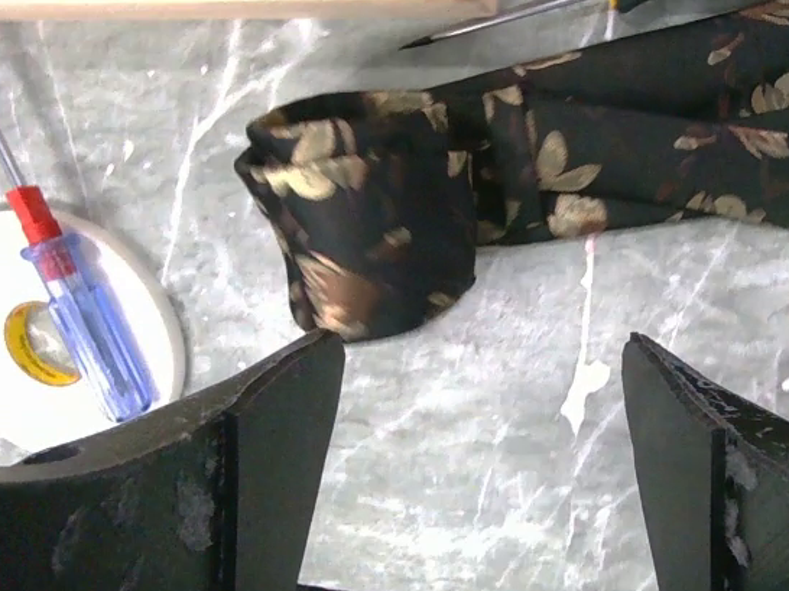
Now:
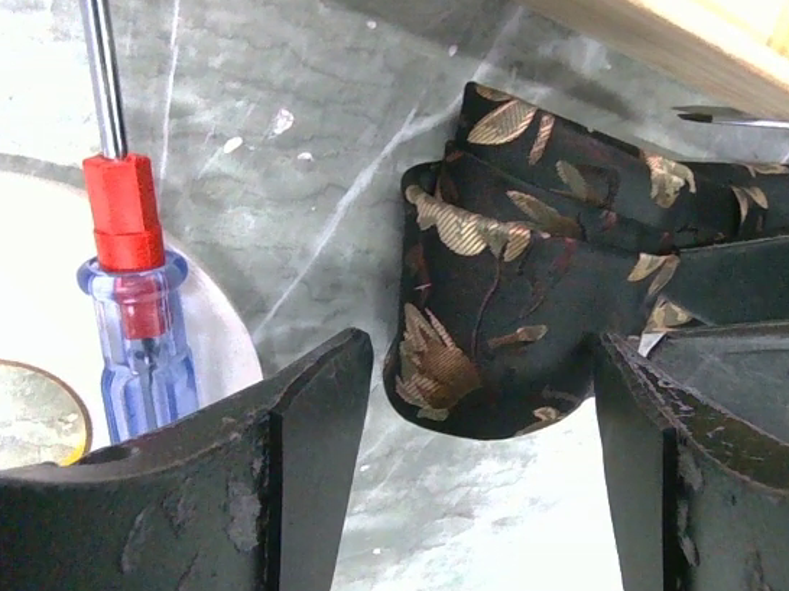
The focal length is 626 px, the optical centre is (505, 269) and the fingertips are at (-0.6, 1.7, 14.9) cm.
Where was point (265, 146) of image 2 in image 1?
[125, 165]
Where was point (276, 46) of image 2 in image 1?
[109, 107]
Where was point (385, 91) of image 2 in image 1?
[174, 112]
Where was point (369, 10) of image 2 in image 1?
[146, 65]
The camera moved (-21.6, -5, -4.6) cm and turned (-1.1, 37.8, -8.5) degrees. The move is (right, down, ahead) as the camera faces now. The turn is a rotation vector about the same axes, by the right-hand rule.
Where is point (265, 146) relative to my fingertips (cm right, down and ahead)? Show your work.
Match in image 1: (125, 165)
Lens distortion: small
Without the rotation = (125, 165) rotated by (1.1, -37.8, 8.5) degrees = (-1059, -187)
Disparity in x = -1059 - 265 = -1324 px
Pixels from centre = -1059 - 505 = -1564 px
Depth = (focal length · move right - pixels from centre · move ahead) / disparity = (626 · (-21.6) - (-1564) · (-4.6)) / (-1324) = (-13521.6 - 7194.4) / (-1324) = -20716 / (-1324) = 15.6 cm
Right of the camera = (x - centre x) · depth / focal length = (265 - 505) · 15.6 / 626 = -6.0 cm
Down from the camera = (y - centre y) · depth / focal length = (146 - 269) · 15.6 / 626 = -3.1 cm
From the fingertips = (right, down, depth) - fingertips = (-6.0, -3.1, 15.6) - (-0.6, 1.7, 14.9) = (-5.4, -4.8, 0.7) cm
Between the fingers? no
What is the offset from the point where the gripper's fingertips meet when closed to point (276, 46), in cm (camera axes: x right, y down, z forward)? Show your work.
Match in image 1: (109, 107)
Lens distortion: small
Without the rotation = (109, 107) rotated by (1.1, -37.8, 8.5) degrees = (-1118, -346)
Disparity in x = -1118 - 276 = -1394 px
Pixels from centre = -1118 - 505 = -1623 px
Depth = (focal length · move right - pixels from centre · move ahead) / disparity = (626 · (-21.6) - (-1623) · (-4.6)) / (-1394) = (-13521.6 - 7465.8) / (-1394) = -20987.4 / (-1394) = 15.1 cm
Right of the camera = (x - centre x) · depth / focal length = (276 - 505) · 15.1 / 626 = -5.5 cm
Down from the camera = (y - centre y) · depth / focal length = (46 - 269) · 15.1 / 626 = -5.4 cm
From the fingertips = (right, down, depth) - fingertips = (-5.5, -5.4, 15.1) - (-0.6, 1.7, 14.9) = (-4.9, -7.1, 0.2) cm
Between the fingers? no
